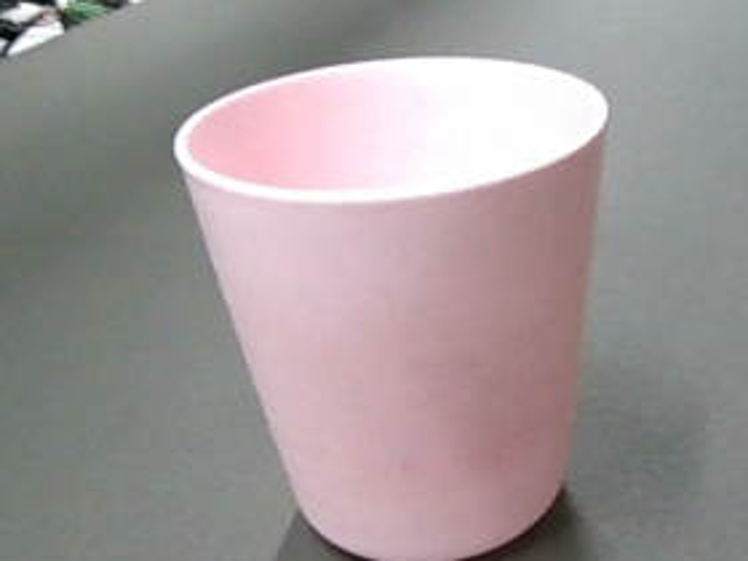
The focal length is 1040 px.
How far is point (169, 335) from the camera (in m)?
0.29
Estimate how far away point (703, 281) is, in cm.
30.2
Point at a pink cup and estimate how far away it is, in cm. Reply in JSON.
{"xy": [396, 212], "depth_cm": 15.3}
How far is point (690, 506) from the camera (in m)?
0.21
